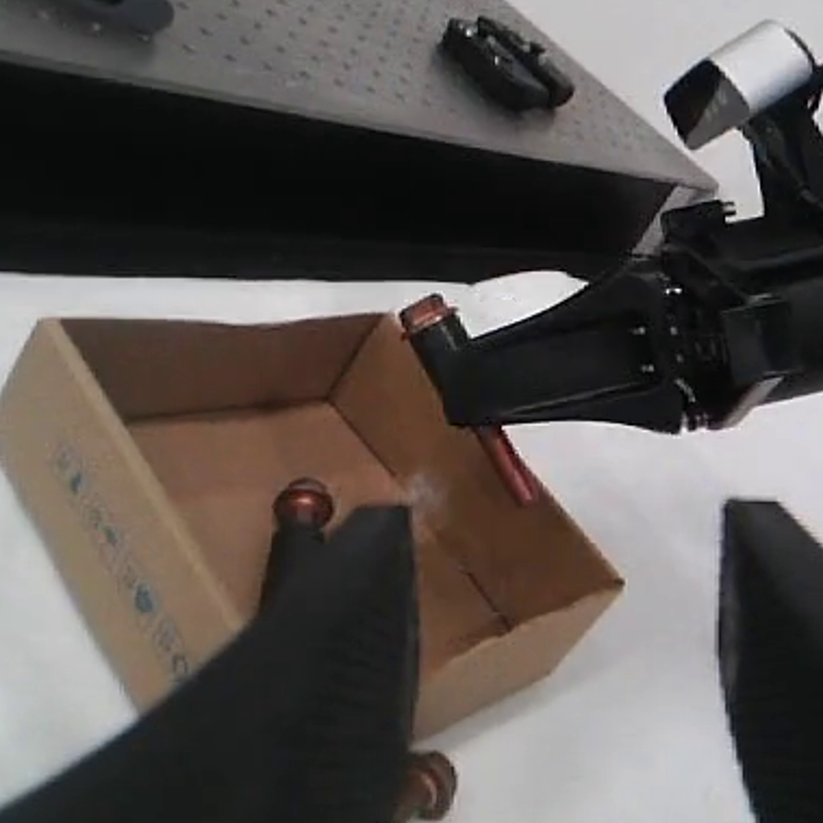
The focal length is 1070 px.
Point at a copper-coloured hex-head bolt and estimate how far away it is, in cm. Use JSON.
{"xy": [305, 502], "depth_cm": 36.6}
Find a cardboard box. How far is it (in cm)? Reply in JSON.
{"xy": [181, 524], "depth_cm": 28.5}
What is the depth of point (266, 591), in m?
0.343
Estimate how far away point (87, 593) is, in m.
0.302
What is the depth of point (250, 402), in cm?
41.4
